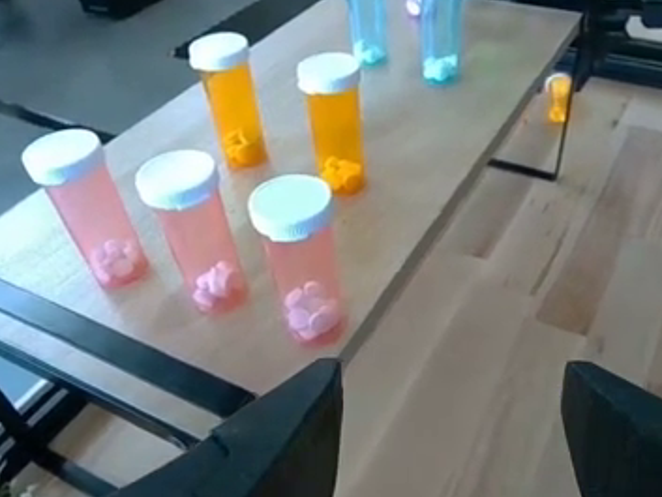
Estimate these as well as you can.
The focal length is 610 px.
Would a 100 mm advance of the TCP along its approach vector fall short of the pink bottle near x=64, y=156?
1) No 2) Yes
2

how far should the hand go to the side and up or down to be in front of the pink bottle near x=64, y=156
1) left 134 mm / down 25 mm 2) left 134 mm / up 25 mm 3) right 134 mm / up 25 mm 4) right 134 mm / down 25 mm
2

